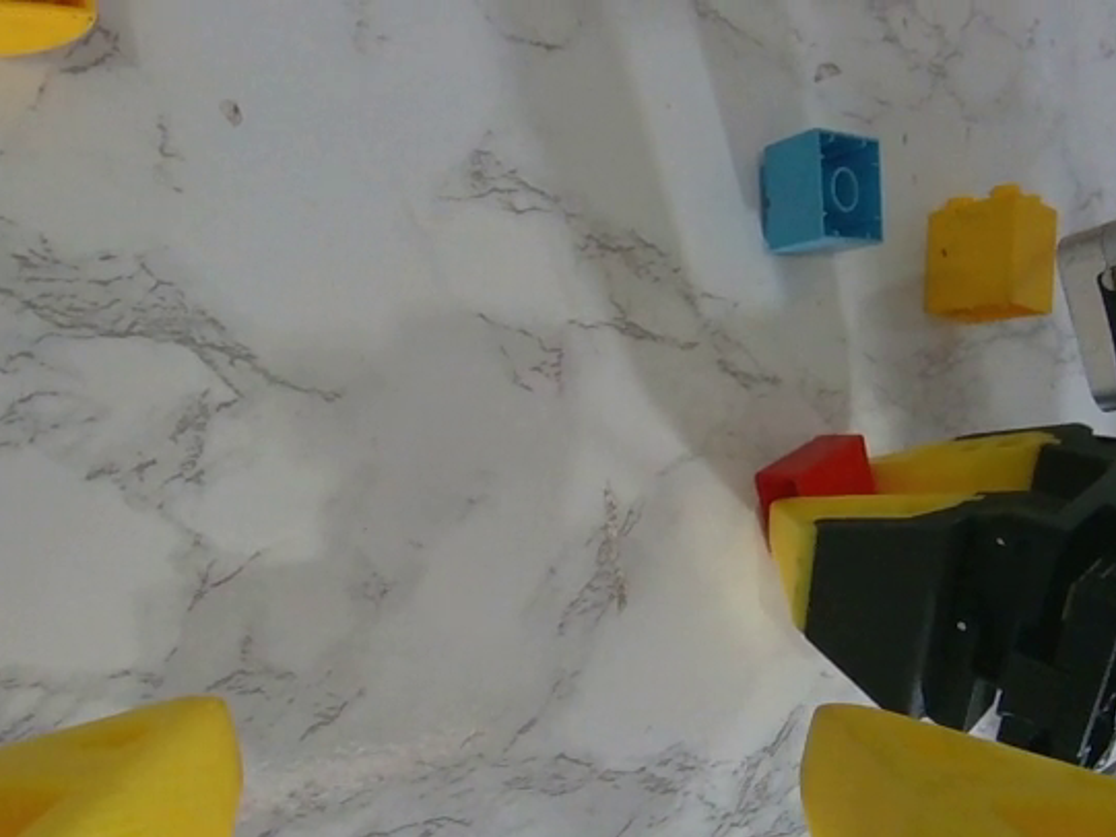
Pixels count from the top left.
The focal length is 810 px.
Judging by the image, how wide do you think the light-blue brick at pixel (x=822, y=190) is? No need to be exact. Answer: ~4cm
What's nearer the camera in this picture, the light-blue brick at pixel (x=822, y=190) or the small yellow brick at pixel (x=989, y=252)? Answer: the light-blue brick
